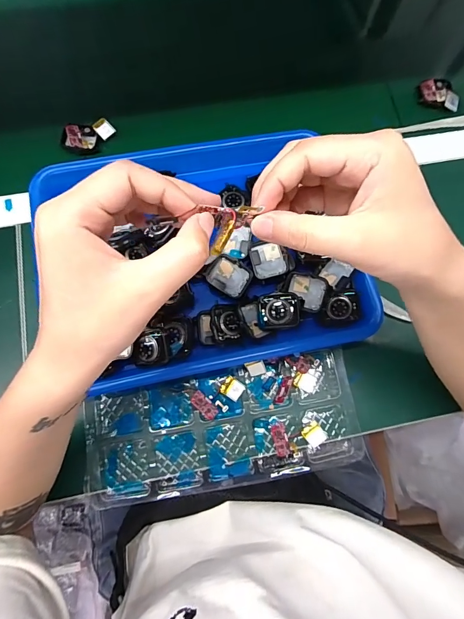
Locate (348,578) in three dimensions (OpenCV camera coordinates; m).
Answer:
(0.080, 0.185, 0.247)

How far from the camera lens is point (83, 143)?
17.08 inches

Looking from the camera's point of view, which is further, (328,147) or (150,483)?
(150,483)

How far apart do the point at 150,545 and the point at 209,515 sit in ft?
0.245

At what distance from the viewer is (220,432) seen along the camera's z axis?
1.165 feet

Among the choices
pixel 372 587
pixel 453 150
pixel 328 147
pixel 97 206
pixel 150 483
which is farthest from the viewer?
pixel 453 150

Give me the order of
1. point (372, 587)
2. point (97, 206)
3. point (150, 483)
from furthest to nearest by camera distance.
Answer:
1. point (150, 483)
2. point (372, 587)
3. point (97, 206)

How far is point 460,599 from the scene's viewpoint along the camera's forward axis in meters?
0.216

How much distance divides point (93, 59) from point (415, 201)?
0.599 m

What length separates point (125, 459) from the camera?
34.8cm

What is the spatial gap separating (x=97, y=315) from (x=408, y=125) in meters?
0.483

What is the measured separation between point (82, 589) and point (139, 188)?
924 mm

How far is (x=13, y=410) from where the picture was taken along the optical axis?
0.660ft

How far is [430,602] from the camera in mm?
221

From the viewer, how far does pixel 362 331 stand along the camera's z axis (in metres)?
0.355

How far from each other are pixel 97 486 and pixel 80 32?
2.058 feet

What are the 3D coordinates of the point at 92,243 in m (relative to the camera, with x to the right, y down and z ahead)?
(-0.063, -0.030, 0.161)

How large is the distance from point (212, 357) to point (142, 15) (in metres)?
0.579

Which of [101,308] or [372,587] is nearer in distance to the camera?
[101,308]

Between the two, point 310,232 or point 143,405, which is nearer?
point 310,232

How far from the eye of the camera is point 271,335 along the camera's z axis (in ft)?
1.189

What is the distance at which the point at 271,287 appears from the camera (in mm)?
373

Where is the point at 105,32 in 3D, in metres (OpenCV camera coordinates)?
(-0.198, -0.433, 0.560)
